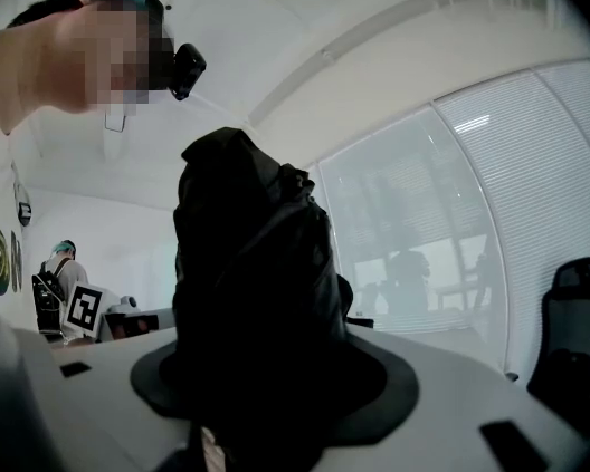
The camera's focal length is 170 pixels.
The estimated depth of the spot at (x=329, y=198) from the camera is 148.0 centimetres.
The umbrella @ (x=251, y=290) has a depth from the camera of 6.5 centimetres.
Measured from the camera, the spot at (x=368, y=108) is 129.4 centimetres away.
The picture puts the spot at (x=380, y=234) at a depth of 116.5 centimetres.
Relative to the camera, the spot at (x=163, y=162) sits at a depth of 179.4 centimetres.
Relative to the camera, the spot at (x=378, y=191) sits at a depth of 120.9 centimetres.
